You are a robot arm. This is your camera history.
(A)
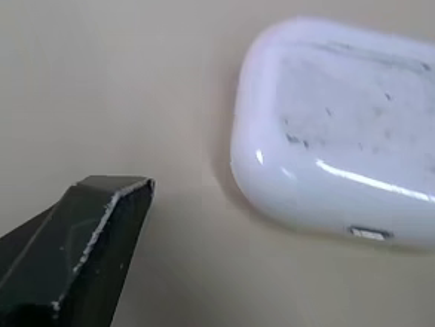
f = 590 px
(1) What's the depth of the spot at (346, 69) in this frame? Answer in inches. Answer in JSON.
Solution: {"estimate_in": 3.9}
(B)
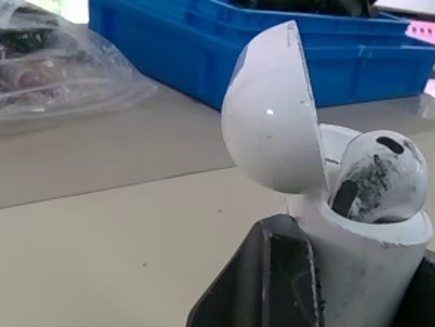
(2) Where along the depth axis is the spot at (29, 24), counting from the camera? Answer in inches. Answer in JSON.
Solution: {"estimate_in": 17.2}
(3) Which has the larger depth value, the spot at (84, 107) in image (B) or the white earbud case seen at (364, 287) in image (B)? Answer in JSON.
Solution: {"estimate": "spot at (84, 107) in image (B)"}
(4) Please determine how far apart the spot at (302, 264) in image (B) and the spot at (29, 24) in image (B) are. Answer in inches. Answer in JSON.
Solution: {"estimate_in": 15.9}
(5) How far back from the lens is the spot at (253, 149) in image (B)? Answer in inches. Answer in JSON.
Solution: {"estimate_in": 2.9}
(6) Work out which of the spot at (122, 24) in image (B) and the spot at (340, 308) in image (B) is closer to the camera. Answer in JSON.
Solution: {"estimate": "spot at (340, 308) in image (B)"}
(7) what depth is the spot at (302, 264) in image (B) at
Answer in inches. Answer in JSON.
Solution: {"estimate_in": 2.9}
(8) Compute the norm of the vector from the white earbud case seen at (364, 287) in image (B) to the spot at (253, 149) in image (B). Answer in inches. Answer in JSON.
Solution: {"estimate_in": 0.9}
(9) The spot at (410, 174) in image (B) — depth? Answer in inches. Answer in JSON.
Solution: {"estimate_in": 2.9}
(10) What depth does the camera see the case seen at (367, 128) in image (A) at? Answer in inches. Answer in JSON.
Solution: {"estimate_in": 3.6}
